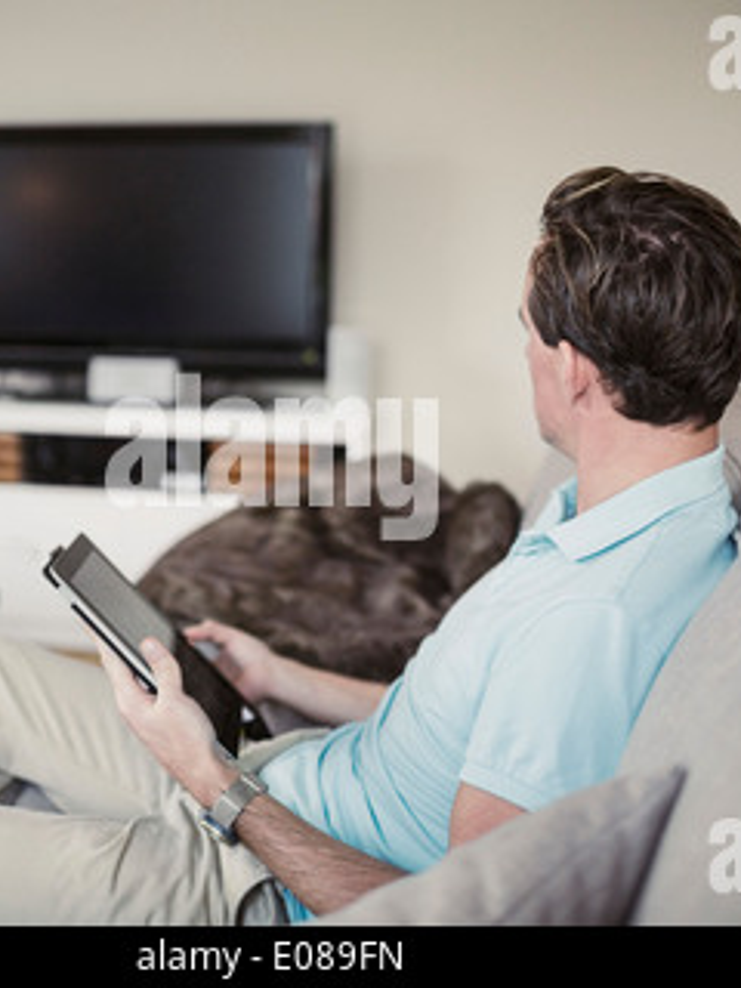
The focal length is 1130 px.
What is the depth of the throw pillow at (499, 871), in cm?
61.0
